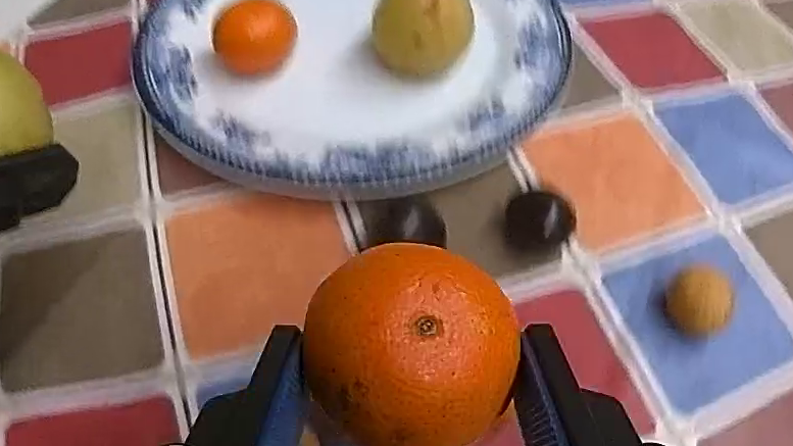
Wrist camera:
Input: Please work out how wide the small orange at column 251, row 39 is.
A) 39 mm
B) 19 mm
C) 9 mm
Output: A
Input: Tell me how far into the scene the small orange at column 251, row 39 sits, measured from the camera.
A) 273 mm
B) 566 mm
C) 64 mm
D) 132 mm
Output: A
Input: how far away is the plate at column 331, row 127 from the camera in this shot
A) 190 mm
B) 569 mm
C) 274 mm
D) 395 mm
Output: C
